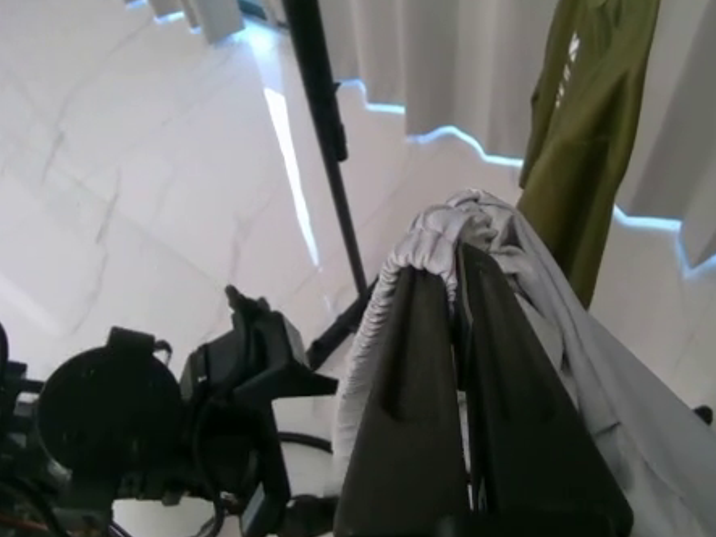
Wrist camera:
Q: Which one is closer up, the spot at (393,227) or the spot at (18,160)?
(A) the spot at (393,227)
(B) the spot at (18,160)
A: (A) the spot at (393,227)
Q: Which one is closer up, the spot at (296,270) or the spot at (306,424)?
(A) the spot at (306,424)
(B) the spot at (296,270)
A: (A) the spot at (306,424)
Q: Which one is closer up, the spot at (703,196) or the spot at (380,164)?
(A) the spot at (380,164)
(B) the spot at (703,196)
A: (B) the spot at (703,196)
Q: In this picture, how far from the camera is the spot at (621,256)?
(A) 4.4 m
(B) 1.2 m
(C) 1.9 m
(D) 2.8 m
A: (B) 1.2 m
Q: How far would I have to move to get from the spot at (621,256) to the spot at (18,160) in a straight line?
(A) 1.1 m
(B) 1.8 m
A: (B) 1.8 m
